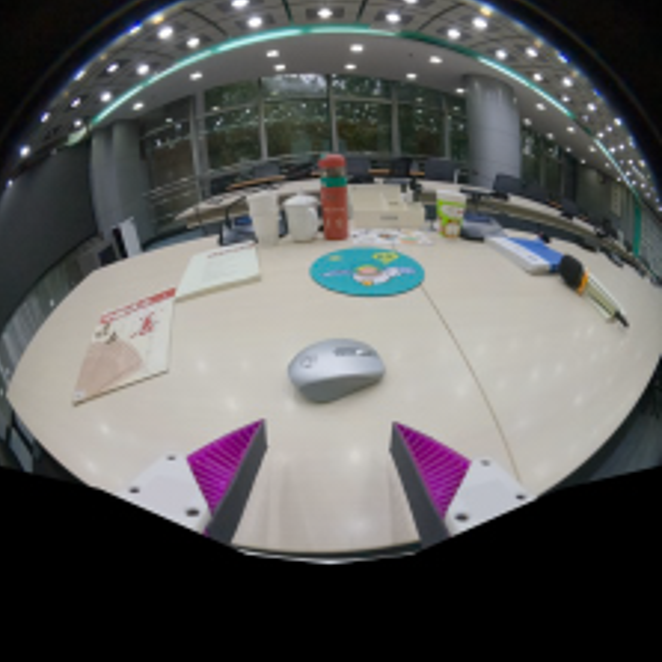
Input: Point <244, 244> is it farther from camera than point <408, 120>? (Y/N)
Output: N
Input: I need to know if point <161, 265> is closer than 1 m to the camera. (Y/N)
Output: Y
Input: Check if point <233, 182> is closer to camera than point <256, 479>. (Y/N)
Output: N
Input: Range to point <387, 425>?
Output: 0.228 m
